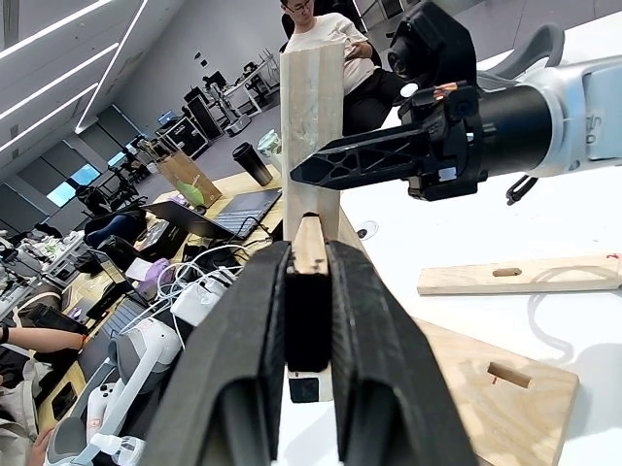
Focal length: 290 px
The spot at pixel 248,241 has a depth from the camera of 91.0 centimeters.
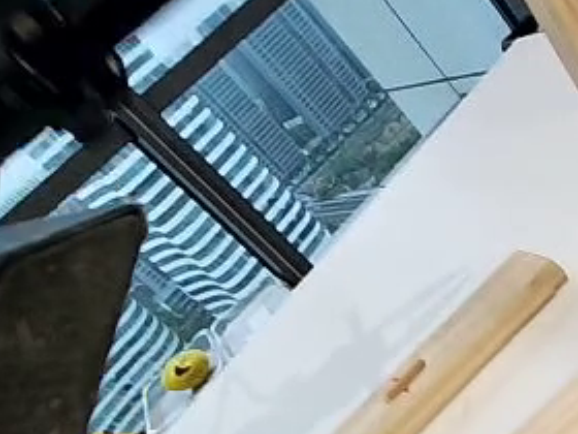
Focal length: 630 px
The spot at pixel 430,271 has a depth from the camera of 47.4 centimeters.
